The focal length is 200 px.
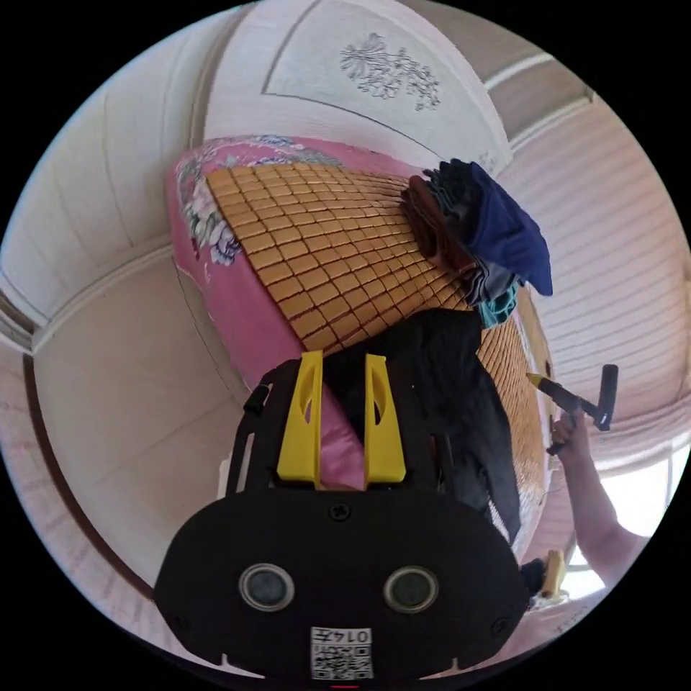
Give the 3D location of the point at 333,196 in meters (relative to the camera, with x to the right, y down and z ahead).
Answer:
(-0.037, -0.392, 0.417)

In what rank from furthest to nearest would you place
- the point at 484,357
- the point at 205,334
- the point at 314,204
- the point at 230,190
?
the point at 205,334, the point at 484,357, the point at 314,204, the point at 230,190

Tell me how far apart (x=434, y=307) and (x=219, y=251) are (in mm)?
497

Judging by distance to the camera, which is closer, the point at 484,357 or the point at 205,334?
the point at 484,357

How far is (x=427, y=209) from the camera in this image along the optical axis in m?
0.500

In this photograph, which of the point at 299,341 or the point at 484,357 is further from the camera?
the point at 484,357

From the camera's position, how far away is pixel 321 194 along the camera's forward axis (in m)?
0.400

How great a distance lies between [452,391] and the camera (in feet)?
1.375

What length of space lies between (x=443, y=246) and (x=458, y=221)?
0.350 feet

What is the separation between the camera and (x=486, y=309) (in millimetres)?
623

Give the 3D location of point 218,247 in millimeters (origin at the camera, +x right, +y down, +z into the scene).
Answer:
(-232, -187, 289)

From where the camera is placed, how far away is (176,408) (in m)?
0.685

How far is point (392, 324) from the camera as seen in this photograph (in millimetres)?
396

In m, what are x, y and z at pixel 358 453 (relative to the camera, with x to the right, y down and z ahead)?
(0.017, 0.164, 0.307)

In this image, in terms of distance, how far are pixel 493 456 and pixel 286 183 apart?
2.944ft

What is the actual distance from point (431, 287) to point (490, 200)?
28.7cm

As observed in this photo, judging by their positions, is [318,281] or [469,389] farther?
[469,389]

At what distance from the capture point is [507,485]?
1.676 ft

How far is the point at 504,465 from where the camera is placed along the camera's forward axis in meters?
0.494

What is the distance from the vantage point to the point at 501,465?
0.480m

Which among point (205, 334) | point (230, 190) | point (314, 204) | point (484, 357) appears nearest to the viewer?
point (230, 190)

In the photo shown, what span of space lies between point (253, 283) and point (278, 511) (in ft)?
1.038

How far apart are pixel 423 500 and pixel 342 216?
1.671 feet
